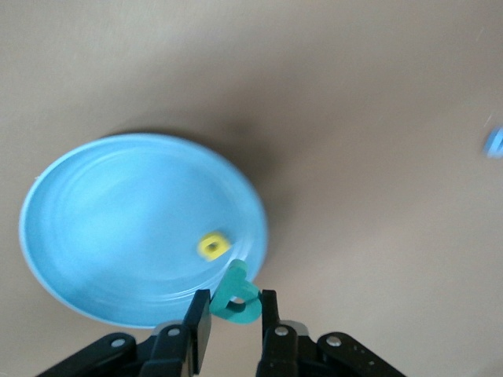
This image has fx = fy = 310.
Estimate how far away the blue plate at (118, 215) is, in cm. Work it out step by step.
Real size ~ 19.0 cm
Edges: (40, 282), (238, 172)
Apparent size = sqrt((238 - 40)**2 + (282 - 172)**2) = 227 px
Distance = focal length * real size / apparent size = 310 * 19.0 / 227 = 25.9 cm
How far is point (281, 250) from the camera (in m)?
0.315
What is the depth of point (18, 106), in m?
0.218
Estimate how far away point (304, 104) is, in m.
0.254
